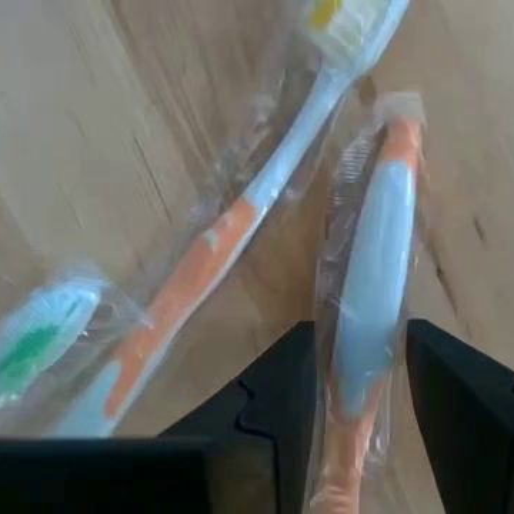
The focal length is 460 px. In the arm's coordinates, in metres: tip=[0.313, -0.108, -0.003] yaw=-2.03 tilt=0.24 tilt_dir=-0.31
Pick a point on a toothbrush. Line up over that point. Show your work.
Toothbrush: at (380, 252)
Going straight down, the gripper lands at: (369, 335)
Error right in the picture ≈ 0.002 m
Error up in the picture ≈ 0.020 m
Picture right, in the arm's axes = (cos(yaw), sin(yaw)) = (cos(-2.03), sin(-2.03)) = (-0.443, -0.896)
Picture up, in the arm's axes = (-sin(yaw), cos(yaw)) = (0.896, -0.443)
Move = error right · picture right + error up · picture up = 0.002 · (-0.443, -0.896) + 0.020 · (0.896, -0.443) = (0.017, -0.011) m
Goal = tip + move = (0.313, -0.108) + (0.017, -0.011) = (0.330, -0.119) m
Length of the move = √(0.017² + (-0.011)²) = 0.02025 m
Lined up before moving (within 0.02 m)? 0.02025 ≥ 0.02, so no
